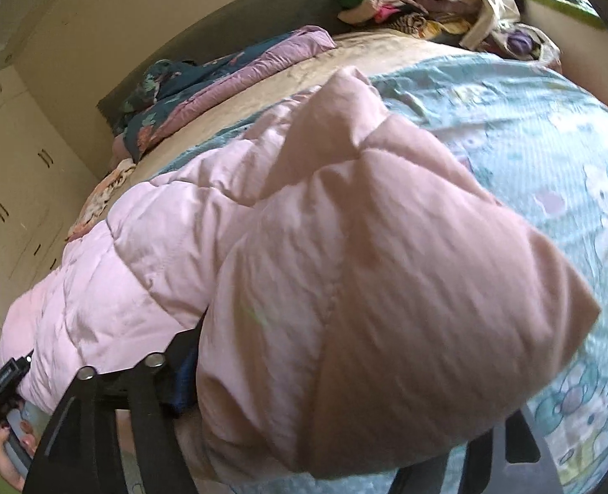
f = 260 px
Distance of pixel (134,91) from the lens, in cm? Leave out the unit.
107.9
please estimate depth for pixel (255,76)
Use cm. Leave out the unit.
95.2
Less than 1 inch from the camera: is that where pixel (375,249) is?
no
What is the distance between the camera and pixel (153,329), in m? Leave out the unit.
0.099
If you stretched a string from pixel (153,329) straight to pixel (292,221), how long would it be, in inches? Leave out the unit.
3.2
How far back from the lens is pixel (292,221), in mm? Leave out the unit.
81
